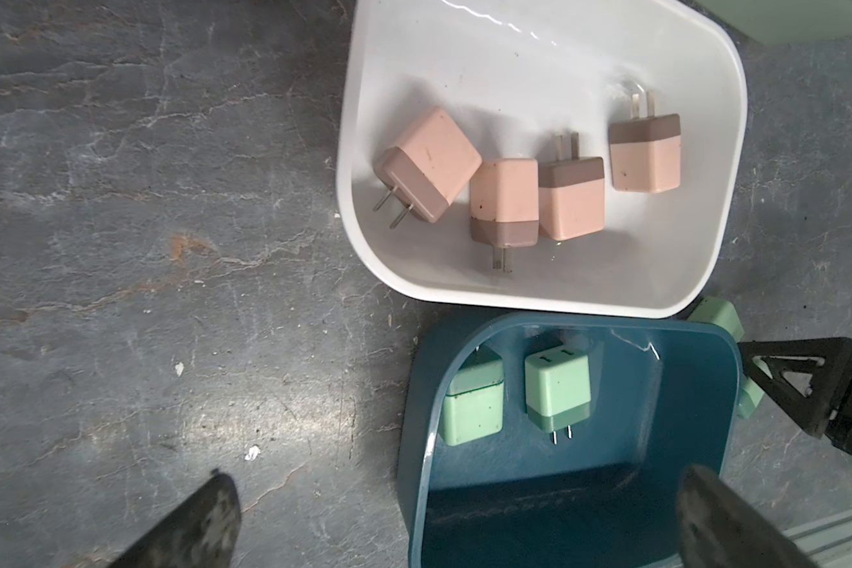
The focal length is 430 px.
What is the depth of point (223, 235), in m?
0.219
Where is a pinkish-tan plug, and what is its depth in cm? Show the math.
Location: (432, 160)
Endpoints: (393, 146), (452, 200)
Apparent size = √((452 - 393)² + (200 - 146)²) = 80 px
True size ≈ 4.1 cm
Depth = focal length × true size / apparent size = 430 × 4.1 / 80 = 22.0 cm
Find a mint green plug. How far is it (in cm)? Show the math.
Location: (557, 392)
Endpoints: (525, 391), (590, 385)
Apparent size = √((590 - 525)² + (391 - 385)²) = 65 px
True size ≈ 4.6 cm
Depth = focal length × true size / apparent size = 430 × 4.6 / 65 = 30.4 cm
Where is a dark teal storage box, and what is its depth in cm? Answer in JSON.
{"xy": [535, 521], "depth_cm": 31.0}
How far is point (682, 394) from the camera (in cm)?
33.8
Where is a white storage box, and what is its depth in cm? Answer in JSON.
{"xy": [505, 29], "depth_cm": 26.0}
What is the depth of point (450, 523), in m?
0.288
